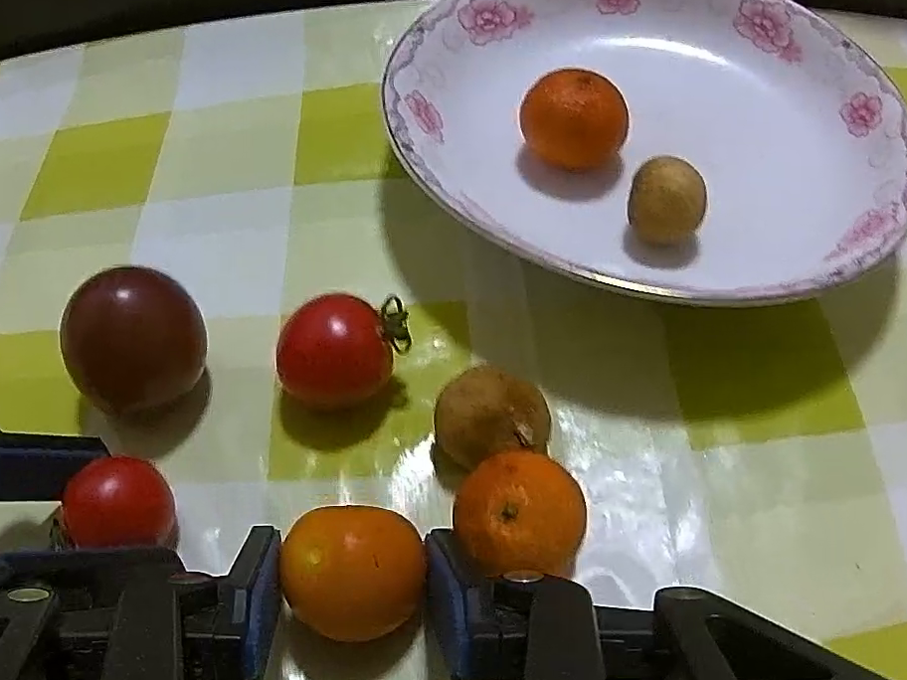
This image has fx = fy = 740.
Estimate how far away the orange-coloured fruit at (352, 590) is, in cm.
14.1
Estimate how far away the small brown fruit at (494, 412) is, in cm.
18.0
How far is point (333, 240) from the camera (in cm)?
24.1
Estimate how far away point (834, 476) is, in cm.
16.6
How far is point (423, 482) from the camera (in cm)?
18.8
